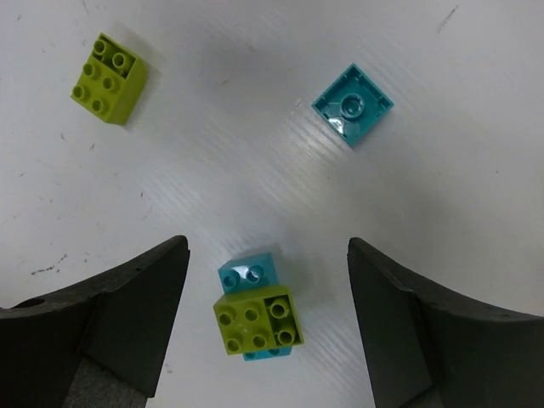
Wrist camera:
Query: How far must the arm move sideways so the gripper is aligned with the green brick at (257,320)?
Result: The lateral move that lines the hand up with the green brick at (257,320) is 0.6 centimetres to the left.
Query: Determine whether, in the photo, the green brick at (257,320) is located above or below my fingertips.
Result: The green brick at (257,320) appears below the fingertips in the photo.
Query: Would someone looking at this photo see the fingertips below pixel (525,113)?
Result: Yes.
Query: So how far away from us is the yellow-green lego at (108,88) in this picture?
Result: Along the camera's viewing axis, the yellow-green lego at (108,88) is 20.8 centimetres out.
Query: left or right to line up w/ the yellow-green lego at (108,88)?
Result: To grasp the yellow-green lego at (108,88), the jaws have to slide left.
